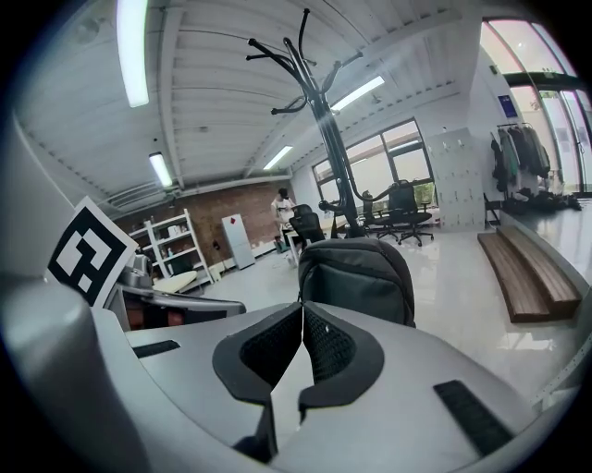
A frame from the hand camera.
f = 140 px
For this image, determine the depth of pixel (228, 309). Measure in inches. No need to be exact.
5
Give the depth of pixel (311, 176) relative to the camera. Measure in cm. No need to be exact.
451
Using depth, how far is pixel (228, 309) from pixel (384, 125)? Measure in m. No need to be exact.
4.12
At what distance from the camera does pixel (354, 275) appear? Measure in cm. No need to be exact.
26
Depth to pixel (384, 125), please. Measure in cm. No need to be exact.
250
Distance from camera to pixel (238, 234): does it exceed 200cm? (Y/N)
Y
